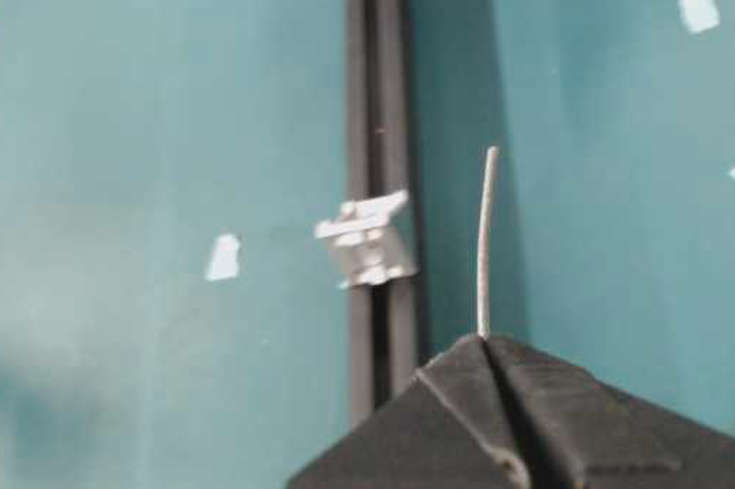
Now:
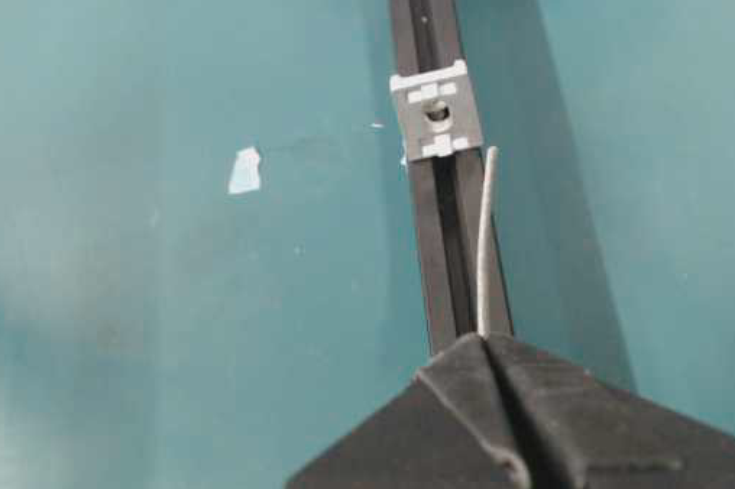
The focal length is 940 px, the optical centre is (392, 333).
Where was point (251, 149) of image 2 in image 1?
[230, 235]
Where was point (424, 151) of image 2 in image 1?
[359, 279]
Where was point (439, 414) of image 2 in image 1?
on the gripper
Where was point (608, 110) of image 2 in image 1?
[558, 215]
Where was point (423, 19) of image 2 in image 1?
[379, 130]
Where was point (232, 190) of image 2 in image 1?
[211, 276]
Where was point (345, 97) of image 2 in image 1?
[320, 185]
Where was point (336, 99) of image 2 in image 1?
[313, 186]
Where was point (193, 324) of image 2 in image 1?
[168, 407]
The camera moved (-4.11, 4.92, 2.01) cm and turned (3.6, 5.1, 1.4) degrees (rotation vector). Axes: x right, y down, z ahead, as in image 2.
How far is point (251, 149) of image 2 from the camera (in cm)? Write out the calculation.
In image 1: (230, 235)
Lens distortion: small
Without the rotation = (230, 235) rotated by (-3.6, -5.1, -1.4) degrees = (142, 298)
Shift in y = 298 - 149 = 149 px
Pixels from centre = 298 - 333 = -35 px
Depth = (focal length · move down - pixels from centre · move ahead) / shift = (940 · 4.92 - (-35) · 2.01) / 149 = (4624.8 - (-70.35)) / 149 = 4695.15 / 149 = 31.5 cm
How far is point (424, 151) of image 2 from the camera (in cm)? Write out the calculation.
In image 1: (359, 279)
Lens distortion: small
Without the rotation = (359, 279) rotated by (-3.6, -5.1, -1.4) degrees = (274, 340)
Shift in y = 340 - 151 = 189 px
Pixels from centre = 340 - 333 = 7 px
Depth = (focal length · move down - pixels from centre · move ahead) / shift = (940 · 4.92 - 7 · 2.01) / 189 = (4624.8 - 14.07) / 189 = 4610.73 / 189 = 24.4 cm
